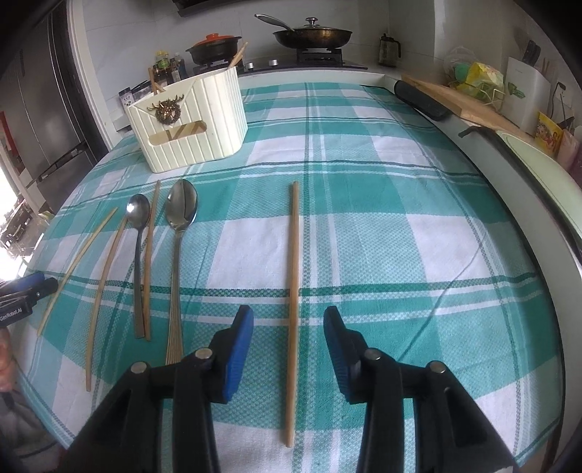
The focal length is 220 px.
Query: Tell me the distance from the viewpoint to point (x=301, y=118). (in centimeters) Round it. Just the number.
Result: 37
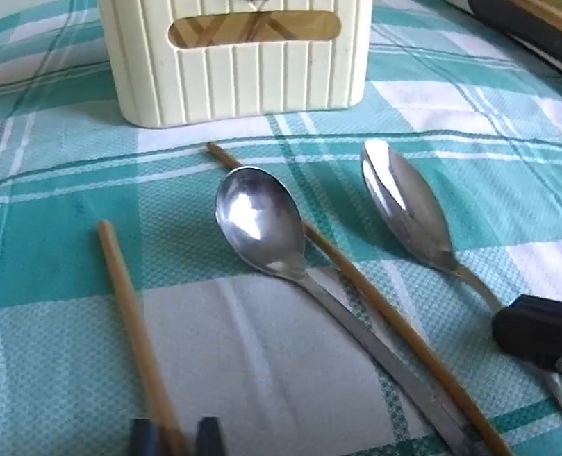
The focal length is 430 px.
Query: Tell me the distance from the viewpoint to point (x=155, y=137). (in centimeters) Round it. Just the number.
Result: 24
